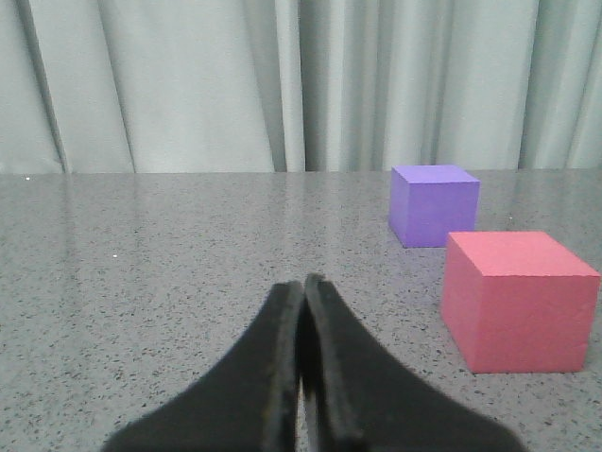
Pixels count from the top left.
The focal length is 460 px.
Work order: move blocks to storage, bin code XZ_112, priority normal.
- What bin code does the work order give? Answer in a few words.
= XZ_112
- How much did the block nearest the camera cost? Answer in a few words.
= Can't tell from the photo.
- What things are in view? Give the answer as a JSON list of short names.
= ["pink-red block", "purple block", "dark gripper", "speckled grey surface", "pale panelled or curtain-like backdrop"]
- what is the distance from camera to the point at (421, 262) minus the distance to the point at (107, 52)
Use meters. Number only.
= -0.209
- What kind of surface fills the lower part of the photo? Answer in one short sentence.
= It is a grey, speckled surface that looks like stone or granite.
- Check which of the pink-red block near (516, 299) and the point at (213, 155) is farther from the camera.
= point at (213, 155)
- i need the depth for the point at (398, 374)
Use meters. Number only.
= 0.072
